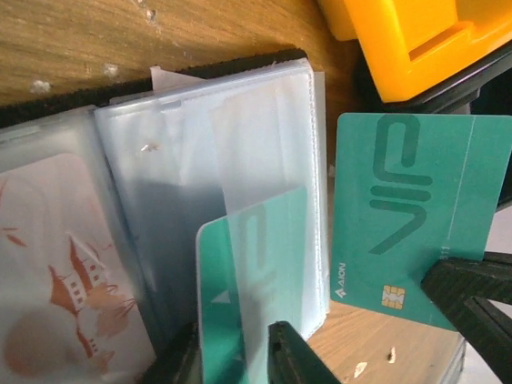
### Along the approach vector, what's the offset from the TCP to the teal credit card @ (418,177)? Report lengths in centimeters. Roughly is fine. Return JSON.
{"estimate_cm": 5}

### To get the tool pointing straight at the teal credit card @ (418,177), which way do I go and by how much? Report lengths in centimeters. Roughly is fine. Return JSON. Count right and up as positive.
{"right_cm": 6, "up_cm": 3}

